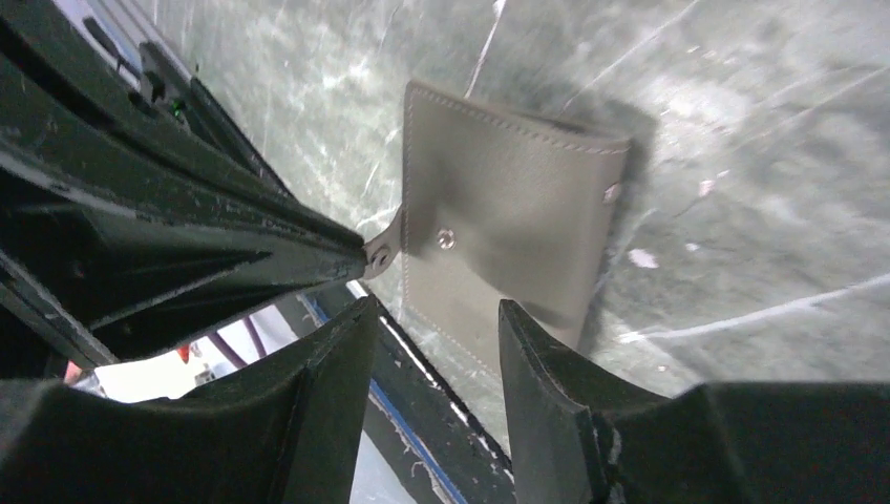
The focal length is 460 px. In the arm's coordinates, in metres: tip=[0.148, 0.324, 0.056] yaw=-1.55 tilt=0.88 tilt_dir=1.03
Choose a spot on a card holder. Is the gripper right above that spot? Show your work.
Card holder: pixel (511, 177)
Going straight down, the gripper lands at: (485, 281)
Offset right in the picture: about 0.010 m
Offset up in the picture: about 0.041 m
Picture right, in the arm's axes = (cos(yaw), sin(yaw)) = (cos(-1.55), sin(-1.55)) = (0.021, -1.000)
Picture up, in the arm's axes = (-sin(yaw), cos(yaw)) = (1.000, 0.021)
Move = offset right * picture right + offset up * picture up = 0.010 * (0.021, -1.000) + 0.041 * (1.000, 0.021) = (0.041, -0.009) m
Goal = tip + move = (0.148, 0.324) + (0.041, -0.009) = (0.189, 0.315) m
Length of the move = sqrt(0.041^2 + (-0.009)^2) = 0.042 m
Lined up (within 0.02 m)? 0.042 >= 0.02, so no
